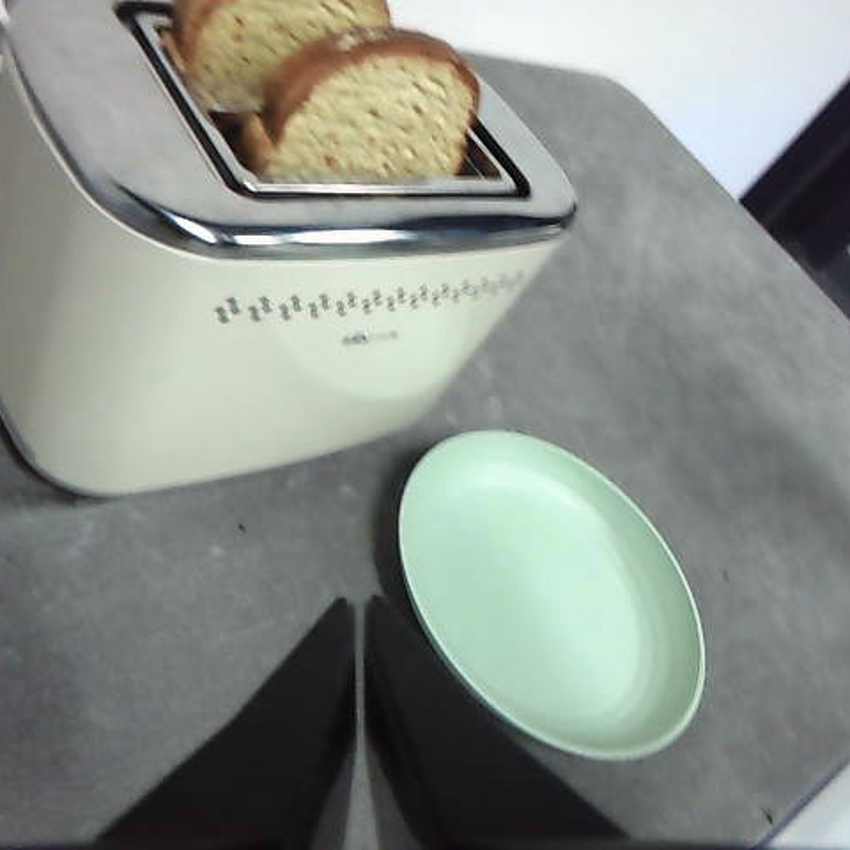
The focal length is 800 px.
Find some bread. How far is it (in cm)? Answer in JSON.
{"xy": [372, 105], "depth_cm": 31.9}
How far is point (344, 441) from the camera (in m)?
0.448
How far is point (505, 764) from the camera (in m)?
0.077
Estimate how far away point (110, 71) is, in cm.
29.2
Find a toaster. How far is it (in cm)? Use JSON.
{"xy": [183, 319], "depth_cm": 29.0}
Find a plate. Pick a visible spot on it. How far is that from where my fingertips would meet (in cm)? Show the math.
Where the fingertips would meet: at (367, 618), depth ~ 12.3 cm
Plate: at (549, 592), depth ~ 48.2 cm
Ahead = object depth - fingertip depth = 48.2 - 12.3 = 35.9 cm
Right of the fingertips ~ 11.2 cm
Down from the fingertips ~ 7.0 cm
Straight-line distance = sqrt(ahead**2 + right**2 + down**2) = sqrt(35.9**2 + 11.2**2 + 7.0**2) = 38.3 cm
